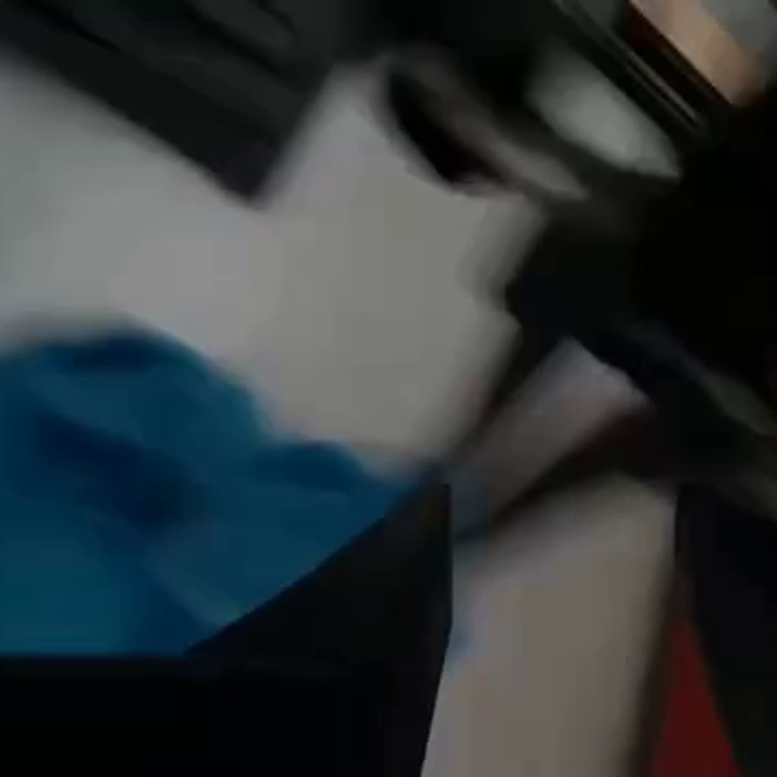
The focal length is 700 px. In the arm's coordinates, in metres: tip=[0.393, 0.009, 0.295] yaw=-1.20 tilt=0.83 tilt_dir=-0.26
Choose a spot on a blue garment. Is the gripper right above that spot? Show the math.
Blue garment: pixel (63, 506)
Spot straight below the gripper: (196, 563)
Offset right in the image ≈ -0.060 m
Offset up in the image ≈ 0.024 m
Image right, in the arm's axes = (cos(yaw), sin(yaw)) = (cos(-1.20), sin(-1.20)) = (0.362, -0.932)
Image up, in the arm's axes = (-sin(yaw), cos(yaw)) = (0.932, 0.362)
Move = offset right · image right + offset up · image up = -0.060 · (0.362, -0.932) + 0.024 · (0.932, 0.362) = (0.001, 0.065) m
New position = tip + move = (0.393, 0.009) + (0.001, 0.065) = (0.394, 0.074) m
Length of the move = √(0.001² + 0.065²) = 0.065 m
Lined up (within 0.02 m)? 0.065 ≥ 0.02, so no
